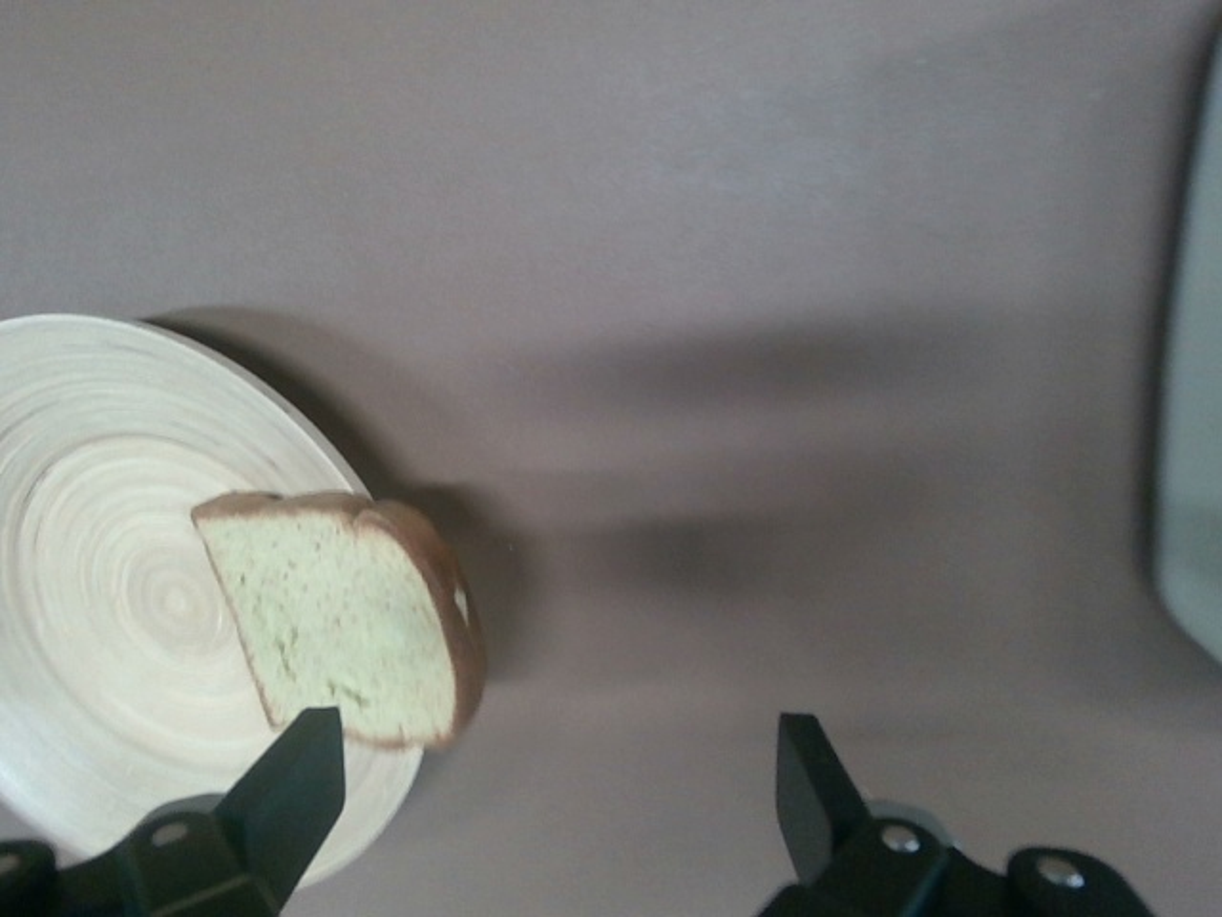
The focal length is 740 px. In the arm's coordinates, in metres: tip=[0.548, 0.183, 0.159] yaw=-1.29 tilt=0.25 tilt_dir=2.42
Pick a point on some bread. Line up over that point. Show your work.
Bread: at (346, 591)
Where the gripper would land: (667, 505)
Gap right in the picture ≈ -0.125 m
Gap up in the picture ≈ -0.026 m
Picture right, in the arm's axes = (cos(yaw), sin(yaw)) = (cos(-1.29), sin(-1.29)) = (0.277, -0.961)
Picture up, in the arm's axes = (-sin(yaw), cos(yaw)) = (0.961, 0.277)
Move = gap right × picture right + gap up × picture up = -0.125 × (0.277, -0.961) + (-0.026) × (0.961, 0.277) = (-0.060, 0.113) m
Goal = tip + move = (0.548, 0.183) + (-0.060, 0.113) = (0.488, 0.296) m
Length of the move = √((-0.060)² + 0.113²) = 0.128 m
Lined up before moving (within 0.02 m)? 0.128 ≥ 0.02, so no
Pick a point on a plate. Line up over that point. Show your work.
Plate: at (128, 425)
Where the gripper would land: (667, 505)
Gap right in the picture ≈ -0.253 m
Gap up in the picture ≈ 0.031 m
Picture right, in the arm's axes = (cos(yaw), sin(yaw)) = (cos(-1.29), sin(-1.29)) = (0.277, -0.961)
Picture up, in the arm's axes = (-sin(yaw), cos(yaw)) = (0.961, 0.277)
Move = gap right × picture right + gap up × picture up = -0.253 × (0.277, -0.961) + 0.031 × (0.961, 0.277) = (-0.040, 0.252) m
Goal = tip + move = (0.548, 0.183) + (-0.040, 0.252) = (0.508, 0.435) m
Length of the move = √((-0.040)² + 0.252²) = 0.255 m
Lined up before moving (within 0.02 m)? 0.255 ≥ 0.02, so no
